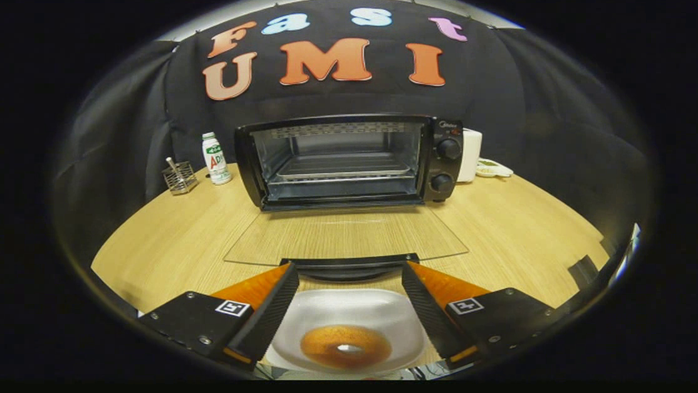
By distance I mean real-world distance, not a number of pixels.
* **est. distance the spot at x=418, y=153 to the spot at x=481, y=173:** 333 mm.
* **the spot at x=353, y=173 camera depth:** 346 mm.
* **lens-to-spot at x=418, y=153 distance:** 316 mm.
* **measured depth of the spot at x=321, y=286:** 214 mm.
* **nearer of the spot at x=453, y=159 and the spot at x=481, y=173:** The spot at x=453, y=159.
* **the spot at x=509, y=177 depth from viewpoint:** 495 mm.
* **estimated depth of the spot at x=441, y=124:** 269 mm.
